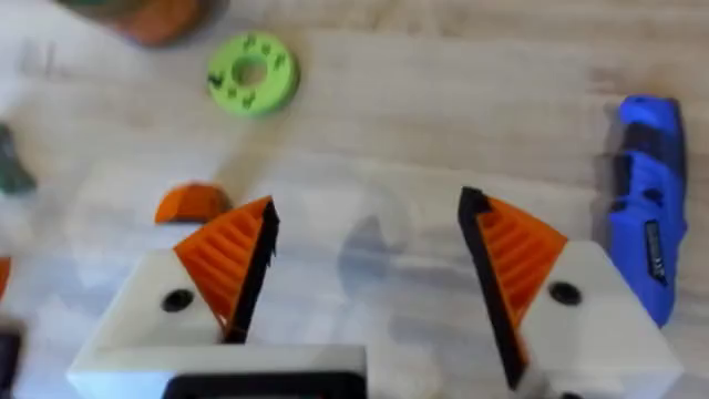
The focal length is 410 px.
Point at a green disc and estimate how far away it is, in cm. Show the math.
Position in the image: (252, 64)
Edge pixels: (209, 74), (297, 74)
Span in pixels = 297 − 209 = 88 px
Real span ≈ 8.9 cm
Depth = focal length × real span ÷ span in pixels = 410 × 8.9 ÷ 88 = 41.5 cm
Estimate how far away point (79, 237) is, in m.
0.422
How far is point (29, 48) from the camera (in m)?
0.469
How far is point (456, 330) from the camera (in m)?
0.360
